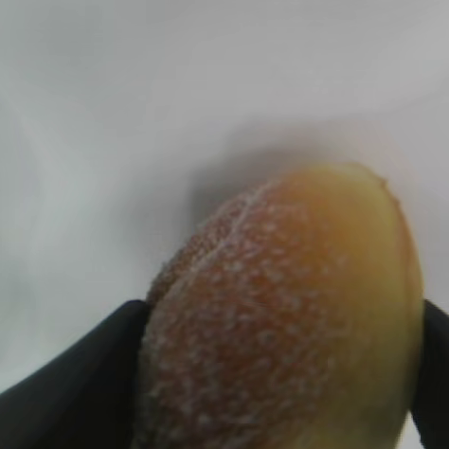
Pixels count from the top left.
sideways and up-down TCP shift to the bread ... 0 in right, then 1 in up
